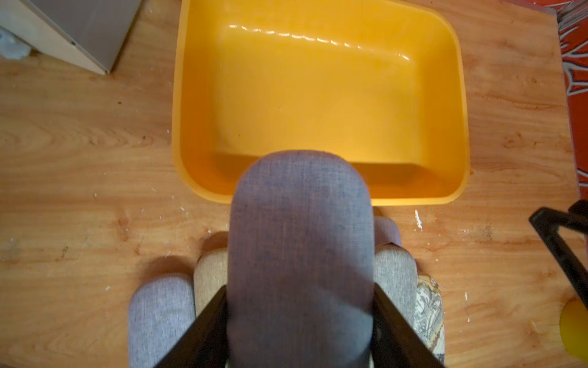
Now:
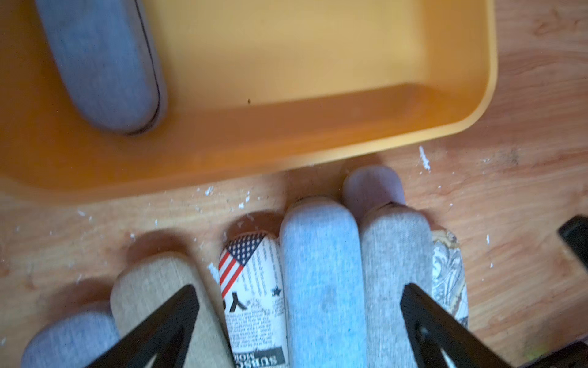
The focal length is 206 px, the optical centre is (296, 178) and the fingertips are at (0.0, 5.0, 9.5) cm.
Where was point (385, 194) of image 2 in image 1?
[388, 238]
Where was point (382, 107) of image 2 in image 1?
[391, 176]
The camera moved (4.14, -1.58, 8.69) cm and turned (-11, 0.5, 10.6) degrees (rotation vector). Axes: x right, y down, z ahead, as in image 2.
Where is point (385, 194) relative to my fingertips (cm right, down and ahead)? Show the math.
Match in image 1: (388, 238)
Lens distortion: small, but non-square pixels can throw off triangulation
Depth ≈ 19.8 cm
Right of the camera = (x - centre x) * depth / focal length = (385 - 296) * 19.8 / 206 = 8.6 cm
Down from the camera = (y - centre y) * depth / focal length = (194 - 178) * 19.8 / 206 = 1.5 cm
Offset = (right, down, depth) - fingertips = (8.6, 1.5, 19.8) - (0.0, 5.0, 9.5) = (8.6, -3.5, 10.3) cm
Between the fingers? no
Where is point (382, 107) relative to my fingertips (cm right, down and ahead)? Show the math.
Match in image 1: (391, 176)
Lens distortion: small, but non-square pixels can throw off triangulation
Depth ≈ 22.5 cm
Right of the camera ≈ 9.4 cm
Down from the camera ≈ -7.3 cm
Offset = (right, down, depth) - fingertips = (9.4, -7.3, 22.5) - (0.0, 5.0, 9.5) = (9.4, -12.3, 13.0) cm
Between the fingers? no
